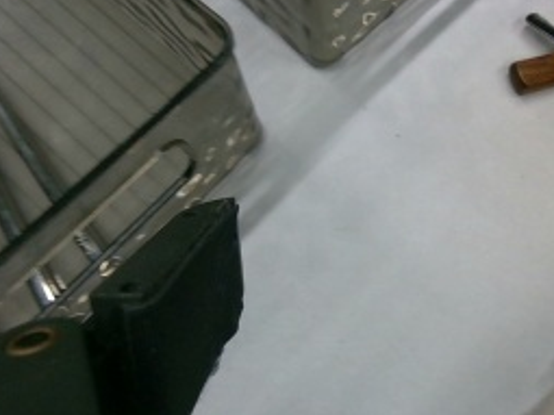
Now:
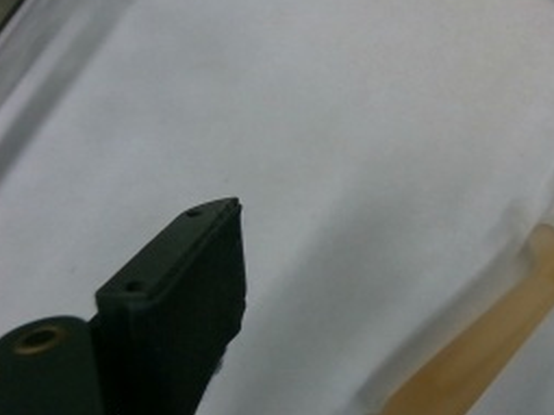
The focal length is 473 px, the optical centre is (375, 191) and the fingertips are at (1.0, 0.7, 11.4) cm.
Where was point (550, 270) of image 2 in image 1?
out of view
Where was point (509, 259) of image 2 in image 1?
out of view
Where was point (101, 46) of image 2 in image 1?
[274, 207]
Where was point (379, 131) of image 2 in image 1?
[464, 291]
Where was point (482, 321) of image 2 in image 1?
out of view
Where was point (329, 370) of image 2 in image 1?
out of view
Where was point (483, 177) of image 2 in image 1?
[536, 334]
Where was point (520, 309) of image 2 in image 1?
out of view
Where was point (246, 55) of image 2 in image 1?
[374, 225]
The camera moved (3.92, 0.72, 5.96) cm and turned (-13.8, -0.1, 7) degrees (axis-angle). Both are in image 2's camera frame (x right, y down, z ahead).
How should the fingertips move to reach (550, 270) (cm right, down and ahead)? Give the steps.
In image 1: out of view, so can't triangulate
Depth by eye ≈ 13.8 cm
Right of the camera = (x - centre x) · depth / focal length = (550 - 375) · 13.8 / 473 = 5.1 cm
Down from the camera = (y - centre y) · depth / focal length = (270 - 191) · 13.8 / 473 = 2.3 cm
Offset = (right, down, depth) - fingertips = (5.1, 2.3, 13.8) - (1.0, 0.7, 11.4) = (4.1, 1.6, 2.4) cm
Would the fingertips close on that exact spot? no
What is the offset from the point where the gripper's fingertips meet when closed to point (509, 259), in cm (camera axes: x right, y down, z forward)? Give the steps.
In image 1: out of view, so can't triangulate
Depth by eye ≈ 14.8 cm
Right of the camera = (x - centre x) · depth / focal length = (509 - 375) · 14.8 / 473 = 4.2 cm
Down from the camera = (y - centre y) · depth / focal length = (259 - 191) · 14.8 / 473 = 2.1 cm
Offset = (right, down, depth) - fingertips = (4.2, 2.1, 14.8) - (1.0, 0.7, 11.4) = (3.2, 1.4, 3.4) cm
Would the fingertips close on that exact spot? no
